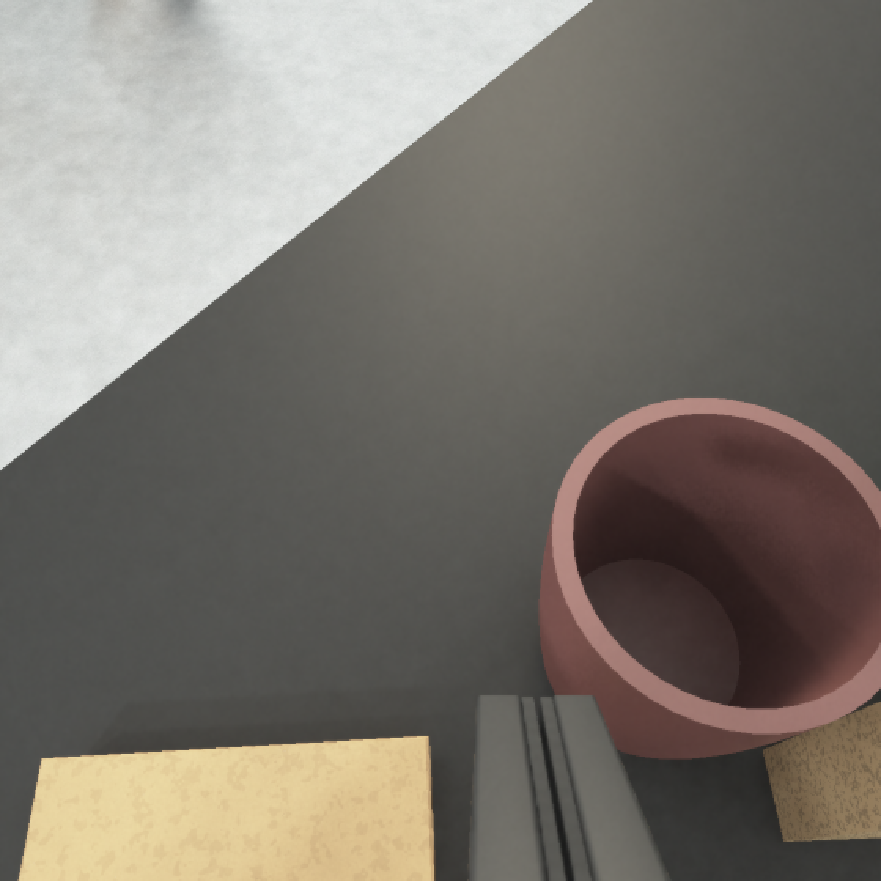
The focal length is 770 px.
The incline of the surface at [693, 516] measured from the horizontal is 85 degrees.
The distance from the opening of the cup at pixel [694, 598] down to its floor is 8.2cm.
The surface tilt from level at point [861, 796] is 90 degrees.
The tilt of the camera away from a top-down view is 30 degrees.
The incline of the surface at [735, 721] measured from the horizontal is 1 degree.
